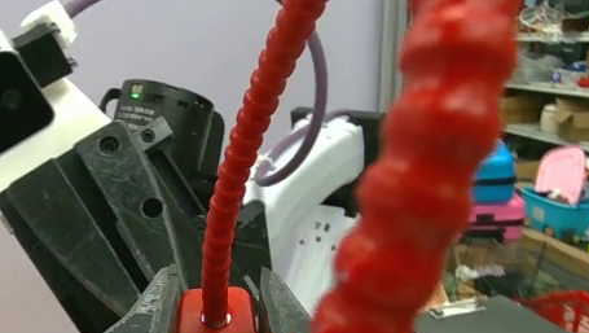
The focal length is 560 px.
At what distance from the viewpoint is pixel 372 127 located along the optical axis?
527 mm

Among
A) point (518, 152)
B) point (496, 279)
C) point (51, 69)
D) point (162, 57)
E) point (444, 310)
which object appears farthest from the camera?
point (518, 152)

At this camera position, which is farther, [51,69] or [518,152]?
[518,152]

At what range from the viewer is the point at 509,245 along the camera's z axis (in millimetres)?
2874

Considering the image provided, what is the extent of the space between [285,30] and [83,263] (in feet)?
0.484

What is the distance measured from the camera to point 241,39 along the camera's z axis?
0.731 meters

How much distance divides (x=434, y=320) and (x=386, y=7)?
508mm

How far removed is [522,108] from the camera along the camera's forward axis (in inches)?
191.50

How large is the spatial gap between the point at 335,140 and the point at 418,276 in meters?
0.457

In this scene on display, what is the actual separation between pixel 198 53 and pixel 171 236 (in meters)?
0.551

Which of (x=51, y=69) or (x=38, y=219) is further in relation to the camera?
(x=51, y=69)

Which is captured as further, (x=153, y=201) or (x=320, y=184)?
(x=320, y=184)

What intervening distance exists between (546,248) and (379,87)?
9.564 ft

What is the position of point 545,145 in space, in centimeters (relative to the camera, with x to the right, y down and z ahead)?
(191.4, -14.7, 458.6)

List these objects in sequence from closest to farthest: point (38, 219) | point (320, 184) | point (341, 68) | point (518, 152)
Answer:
1. point (38, 219)
2. point (320, 184)
3. point (341, 68)
4. point (518, 152)

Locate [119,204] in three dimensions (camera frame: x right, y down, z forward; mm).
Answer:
(-66, 14, 204)

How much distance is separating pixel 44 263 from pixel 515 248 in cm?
292.6

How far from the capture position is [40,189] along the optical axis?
0.672 feet

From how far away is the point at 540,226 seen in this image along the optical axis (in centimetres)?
364.4

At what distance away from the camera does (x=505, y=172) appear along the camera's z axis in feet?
8.958

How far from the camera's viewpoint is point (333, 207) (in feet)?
1.846

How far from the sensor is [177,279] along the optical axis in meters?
0.131

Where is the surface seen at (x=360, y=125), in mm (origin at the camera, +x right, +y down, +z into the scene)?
(59, -37, 530)
